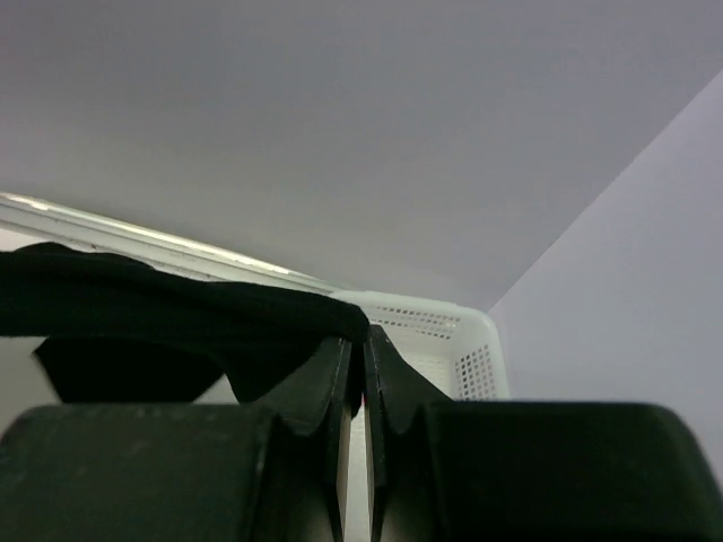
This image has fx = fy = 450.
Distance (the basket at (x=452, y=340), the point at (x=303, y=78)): 46 centimeters
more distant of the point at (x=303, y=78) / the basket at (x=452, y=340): the basket at (x=452, y=340)
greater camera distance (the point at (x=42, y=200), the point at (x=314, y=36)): the point at (x=42, y=200)
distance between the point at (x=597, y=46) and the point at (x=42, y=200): 78 centimeters
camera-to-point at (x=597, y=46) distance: 39 centimeters
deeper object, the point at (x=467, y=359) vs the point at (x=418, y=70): the point at (x=467, y=359)
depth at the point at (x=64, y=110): 54 centimeters
